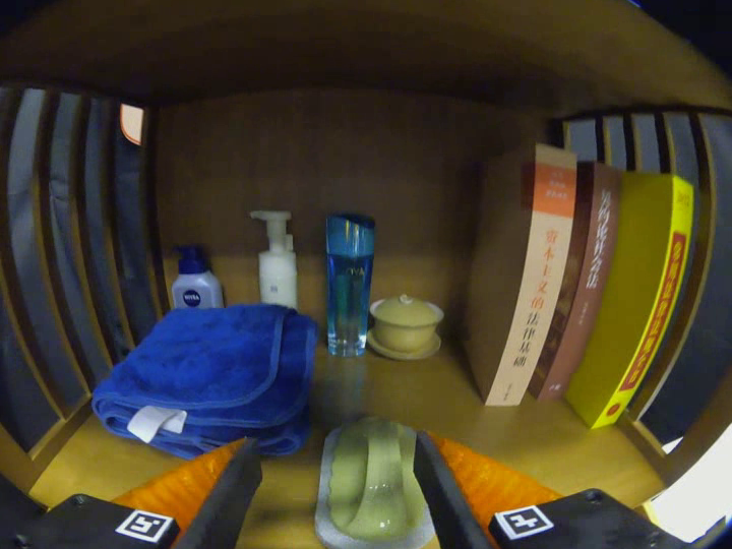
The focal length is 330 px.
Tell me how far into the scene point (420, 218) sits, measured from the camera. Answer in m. 0.425 m
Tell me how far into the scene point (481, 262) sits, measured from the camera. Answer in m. 0.394 m
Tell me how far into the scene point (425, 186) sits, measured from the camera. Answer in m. 0.414 m
